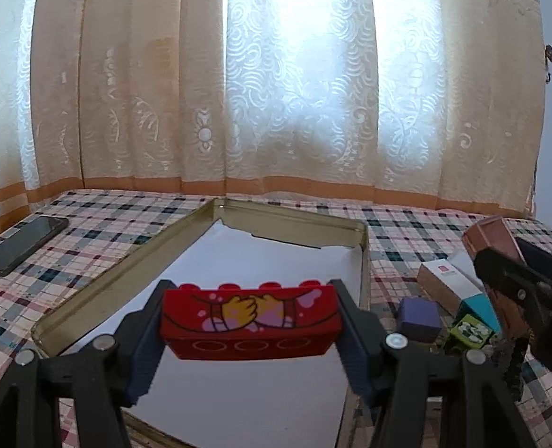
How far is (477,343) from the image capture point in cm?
17.3

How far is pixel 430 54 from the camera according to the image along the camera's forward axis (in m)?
0.39

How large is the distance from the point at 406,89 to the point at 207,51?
0.35 metres

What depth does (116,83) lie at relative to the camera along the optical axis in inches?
16.70

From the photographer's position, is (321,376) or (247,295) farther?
(321,376)

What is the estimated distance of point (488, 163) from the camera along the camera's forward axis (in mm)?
486

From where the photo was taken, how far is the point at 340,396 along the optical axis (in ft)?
0.55

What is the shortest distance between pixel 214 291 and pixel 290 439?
11.4cm

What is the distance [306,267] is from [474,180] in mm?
459

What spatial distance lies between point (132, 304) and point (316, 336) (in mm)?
198

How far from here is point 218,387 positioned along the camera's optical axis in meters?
0.17

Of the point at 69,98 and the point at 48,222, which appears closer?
the point at 48,222

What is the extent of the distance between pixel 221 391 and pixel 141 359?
117 millimetres

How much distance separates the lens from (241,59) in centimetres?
40.4

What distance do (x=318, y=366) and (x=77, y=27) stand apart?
0.65 meters

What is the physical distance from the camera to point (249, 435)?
13.7 cm

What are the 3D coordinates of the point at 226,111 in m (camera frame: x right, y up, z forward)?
(-0.081, 0.187, 0.450)

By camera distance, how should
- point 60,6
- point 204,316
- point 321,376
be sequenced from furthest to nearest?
point 60,6 → point 321,376 → point 204,316

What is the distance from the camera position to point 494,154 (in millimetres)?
475

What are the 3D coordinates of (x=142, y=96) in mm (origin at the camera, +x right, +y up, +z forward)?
(-236, 229, 439)

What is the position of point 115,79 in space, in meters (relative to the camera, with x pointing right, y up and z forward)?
(-0.290, 0.265, 0.420)

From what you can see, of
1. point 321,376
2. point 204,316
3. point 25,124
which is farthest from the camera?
point 25,124
